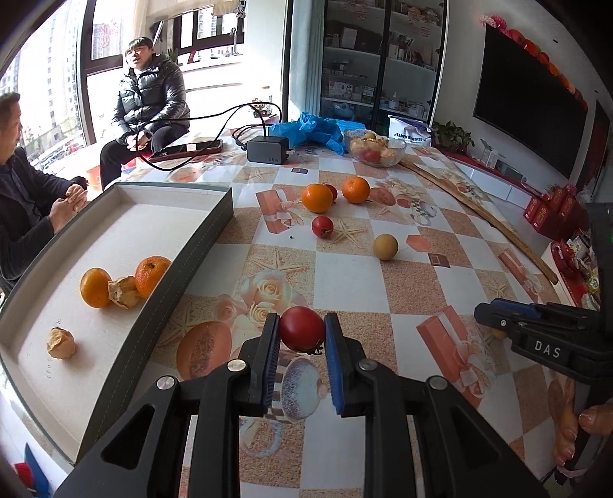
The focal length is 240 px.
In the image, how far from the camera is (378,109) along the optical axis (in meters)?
1.481

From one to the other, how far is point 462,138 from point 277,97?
1.620 m

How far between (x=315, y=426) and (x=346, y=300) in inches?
4.00

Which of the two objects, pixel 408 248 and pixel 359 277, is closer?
pixel 359 277

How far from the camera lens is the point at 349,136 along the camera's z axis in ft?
1.368

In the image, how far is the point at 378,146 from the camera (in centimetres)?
36.9

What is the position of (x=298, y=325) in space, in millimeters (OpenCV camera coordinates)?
(-1, 29, 105)

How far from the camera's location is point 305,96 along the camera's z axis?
125.6 centimetres

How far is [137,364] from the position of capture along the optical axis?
118 millimetres

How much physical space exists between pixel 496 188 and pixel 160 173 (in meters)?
2.508

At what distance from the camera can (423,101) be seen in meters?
1.385

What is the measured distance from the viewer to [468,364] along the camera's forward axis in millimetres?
143

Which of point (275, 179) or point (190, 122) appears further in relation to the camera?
point (190, 122)

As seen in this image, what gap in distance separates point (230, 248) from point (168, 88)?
136.4cm

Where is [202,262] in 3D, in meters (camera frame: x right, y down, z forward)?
(-0.091, 0.001, 0.206)

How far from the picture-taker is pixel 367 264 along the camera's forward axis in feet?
0.714

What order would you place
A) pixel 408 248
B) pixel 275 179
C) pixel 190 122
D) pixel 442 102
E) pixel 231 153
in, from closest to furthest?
pixel 408 248, pixel 275 179, pixel 231 153, pixel 190 122, pixel 442 102

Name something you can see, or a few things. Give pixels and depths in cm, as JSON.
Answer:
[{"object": "tray", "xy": [192, 261], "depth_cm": 18.5}, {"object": "red fruit", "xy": [301, 332], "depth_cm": 10.4}]
